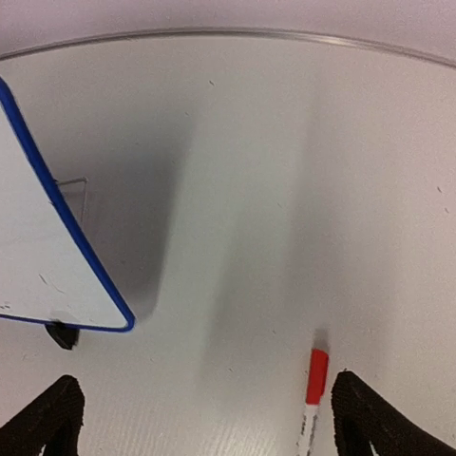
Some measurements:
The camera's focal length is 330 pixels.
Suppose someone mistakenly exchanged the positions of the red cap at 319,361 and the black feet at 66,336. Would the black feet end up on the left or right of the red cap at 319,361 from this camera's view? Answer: right
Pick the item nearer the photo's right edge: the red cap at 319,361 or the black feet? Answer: the red cap
